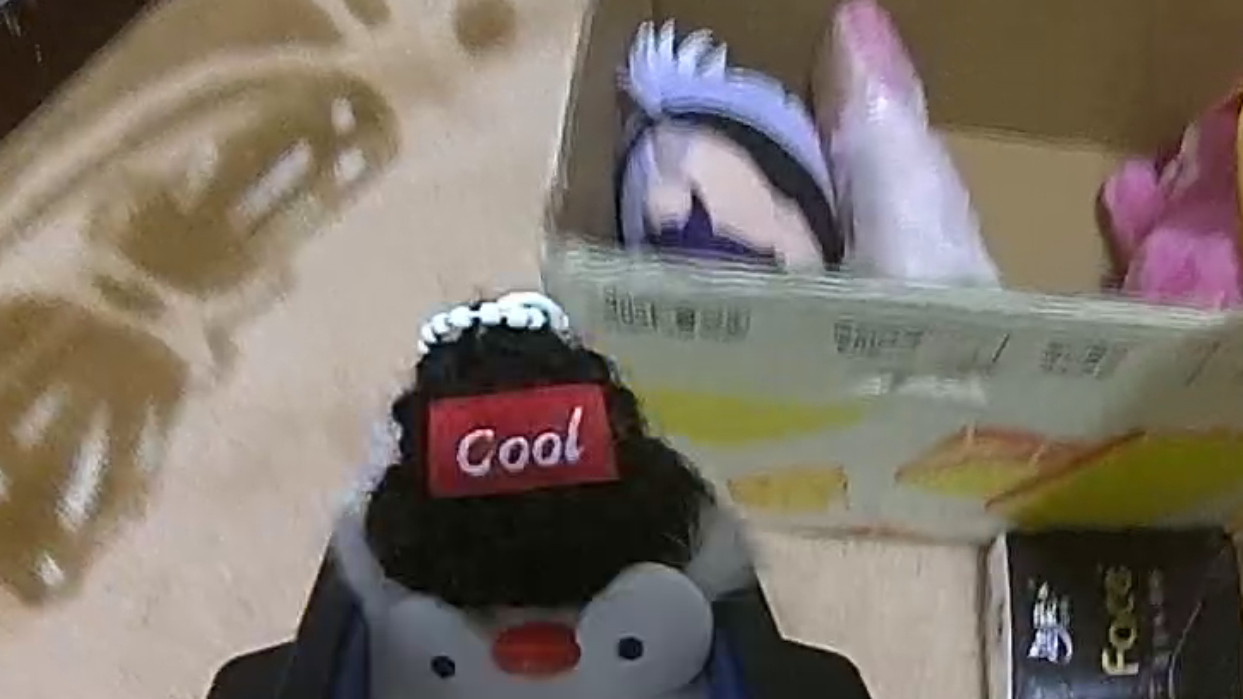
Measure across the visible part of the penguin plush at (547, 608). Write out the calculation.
Real size ≈ 3.7 cm
Opposite edges: (344, 579), (713, 633)
Size in the image = √((713 − 344)² + (633 − 579)²) = 373 px
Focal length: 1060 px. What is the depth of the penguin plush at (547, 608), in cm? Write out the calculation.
Distance = focal length × real size / size in the image = 1060 × 3.7 / 373 = 10.5 cm
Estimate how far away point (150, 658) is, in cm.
24.3
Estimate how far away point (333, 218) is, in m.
0.33
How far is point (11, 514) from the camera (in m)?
0.28
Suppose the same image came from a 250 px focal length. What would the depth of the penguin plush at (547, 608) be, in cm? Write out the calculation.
Distance = focal length × real size / size in the image = 250 × 3.7 / 373 = 2.5 cm
